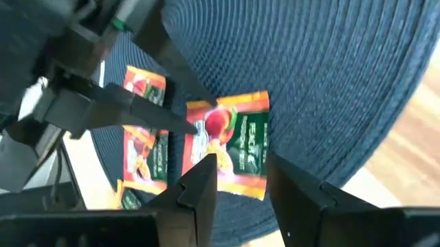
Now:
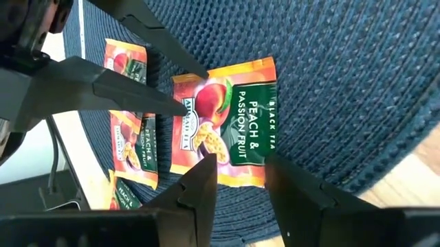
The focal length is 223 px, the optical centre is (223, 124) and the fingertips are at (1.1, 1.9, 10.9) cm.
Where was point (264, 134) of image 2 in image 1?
[259, 150]
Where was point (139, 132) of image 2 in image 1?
[152, 146]
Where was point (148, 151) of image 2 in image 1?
[159, 164]
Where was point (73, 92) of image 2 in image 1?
[115, 112]
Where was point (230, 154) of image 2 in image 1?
[233, 166]
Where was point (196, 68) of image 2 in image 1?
[208, 96]
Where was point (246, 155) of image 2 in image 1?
[244, 166]
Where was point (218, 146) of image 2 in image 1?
[224, 159]
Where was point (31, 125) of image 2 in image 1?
[81, 135]
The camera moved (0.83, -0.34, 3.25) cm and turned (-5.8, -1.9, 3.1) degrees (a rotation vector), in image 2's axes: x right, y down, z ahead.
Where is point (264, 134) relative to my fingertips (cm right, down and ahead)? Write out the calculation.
Match in image 1: (259, 150)
Lens distortion: small
Corrected for the turn = (259, 150) rotated by (5.8, 1.9, -3.1) degrees = (267, 125)
Disparity in y = 125 - 134 = -9 px, too small to triangulate
Depth by eye ≈ 10.9 cm
Right of the camera = (x - centre x) * depth / focal length = (264 - 223) * 10.9 / 223 = 2.0 cm
Down from the camera = (y - centre y) * depth / focal length = (134 - 124) * 10.9 / 223 = 0.5 cm
From the fingertips = (right, down, depth) - fingertips = (2.0, 0.5, 10.9) - (1.1, 1.9, 10.9) = (0.9, -1.4, 0.0) cm
Would closing now pinch that exact spot? maybe
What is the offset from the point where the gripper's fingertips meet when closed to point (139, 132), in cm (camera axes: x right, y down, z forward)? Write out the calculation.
Match in image 1: (152, 146)
Lens distortion: small
Corrected for the turn = (152, 146) rotated by (5.8, 1.9, -3.1) degrees = (161, 127)
Disparity in x = 161 - 139 = 22 px
Pixels from centre = 161 - 223 = -62 px
Depth = (focal length * move right - pixels from centre * move ahead) / disparity = (223 * 0.83 - (-62) * 3.25) / 22 = (185.09 - (-201.5)) / 22 = 386.59 / 22 = 17.6 cm
Right of the camera = (x - centre x) * depth / focal length = (139 - 223) * 17.6 / 223 = -6.6 cm
Down from the camera = (y - centre y) * depth / focal length = (132 - 124) * 17.6 / 223 = 0.6 cm
From the fingertips = (right, down, depth) - fingertips = (-6.6, 0.6, 17.6) - (1.1, 1.9, 10.9) = (-7.7, -1.3, 6.7) cm
Would closing now pinch that exact spot? no
